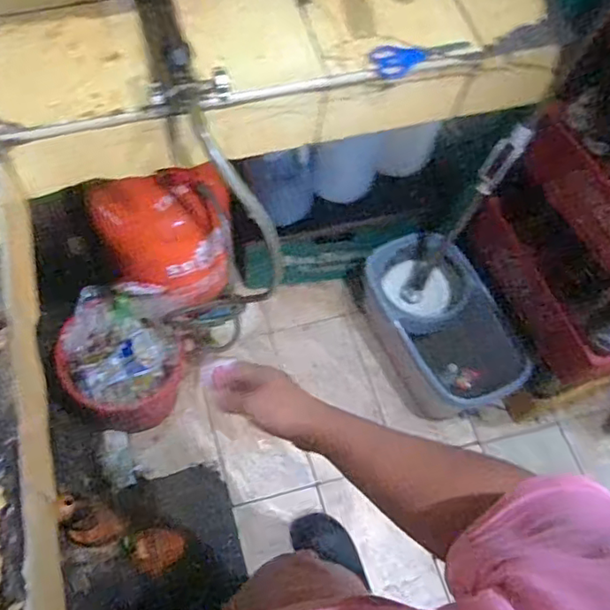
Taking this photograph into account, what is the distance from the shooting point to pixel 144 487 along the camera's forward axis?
1.210 meters

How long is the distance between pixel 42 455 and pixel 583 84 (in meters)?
0.930

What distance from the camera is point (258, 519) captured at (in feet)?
3.957

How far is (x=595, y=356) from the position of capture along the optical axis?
1.114 meters

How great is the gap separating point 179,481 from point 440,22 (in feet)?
3.208

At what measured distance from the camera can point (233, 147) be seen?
0.754m

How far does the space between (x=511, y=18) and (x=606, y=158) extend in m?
0.323

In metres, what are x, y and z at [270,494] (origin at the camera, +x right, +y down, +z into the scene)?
(-0.083, 0.424, 1.241)

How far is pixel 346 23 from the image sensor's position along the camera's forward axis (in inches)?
30.10

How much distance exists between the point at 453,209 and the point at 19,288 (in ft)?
3.101

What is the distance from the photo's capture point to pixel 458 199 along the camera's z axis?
4.202 ft

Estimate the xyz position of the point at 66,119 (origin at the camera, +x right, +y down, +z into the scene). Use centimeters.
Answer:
(-27.7, -20.8, 65.7)

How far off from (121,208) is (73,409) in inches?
19.08

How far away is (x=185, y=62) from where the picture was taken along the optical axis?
0.627 meters

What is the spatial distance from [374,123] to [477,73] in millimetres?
139

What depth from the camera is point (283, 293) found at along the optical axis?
1441 millimetres

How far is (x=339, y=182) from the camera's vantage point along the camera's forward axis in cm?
125.1

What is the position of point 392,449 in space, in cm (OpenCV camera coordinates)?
(6.4, 11.4, 44.9)
